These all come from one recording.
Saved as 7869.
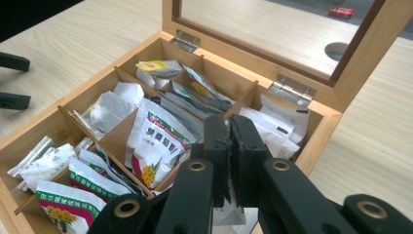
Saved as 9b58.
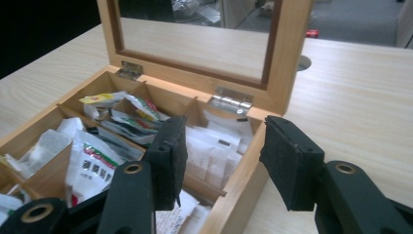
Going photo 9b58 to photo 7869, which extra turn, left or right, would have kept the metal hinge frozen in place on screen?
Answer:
Right
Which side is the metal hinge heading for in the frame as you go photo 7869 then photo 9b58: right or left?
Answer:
Left
